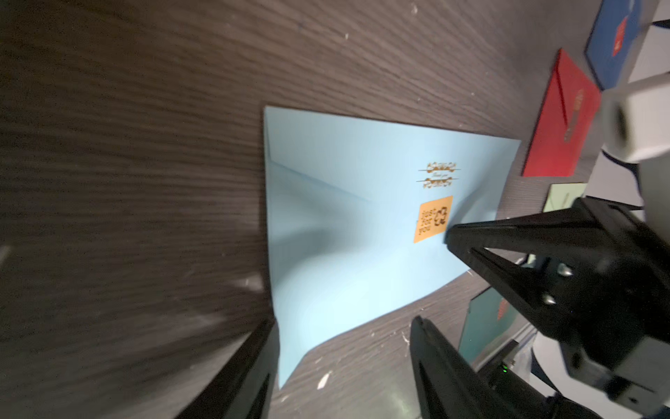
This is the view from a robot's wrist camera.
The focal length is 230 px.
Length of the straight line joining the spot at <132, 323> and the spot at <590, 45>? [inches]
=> A string stretched from the spot at <132, 323> to the spot at <590, 45> would measure 16.6 inches.
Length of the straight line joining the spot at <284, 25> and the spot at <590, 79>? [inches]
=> A string stretched from the spot at <284, 25> to the spot at <590, 79> would measure 15.5 inches.
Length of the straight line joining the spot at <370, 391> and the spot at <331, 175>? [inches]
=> A string stretched from the spot at <370, 391> to the spot at <331, 175> would measure 6.3 inches.
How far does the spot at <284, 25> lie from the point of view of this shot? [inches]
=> From the lens, the spot at <284, 25> is about 2.9 inches away.
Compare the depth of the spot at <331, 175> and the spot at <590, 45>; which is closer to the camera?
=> Between the spot at <590, 45> and the spot at <331, 175>, the nearer to the camera turns out to be the spot at <331, 175>.
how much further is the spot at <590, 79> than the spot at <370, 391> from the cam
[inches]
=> From the camera, the spot at <590, 79> is more distant than the spot at <370, 391> by 4.4 inches.
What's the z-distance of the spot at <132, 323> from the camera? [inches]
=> Along the camera's viewing axis, the spot at <132, 323> is 2.8 inches out.
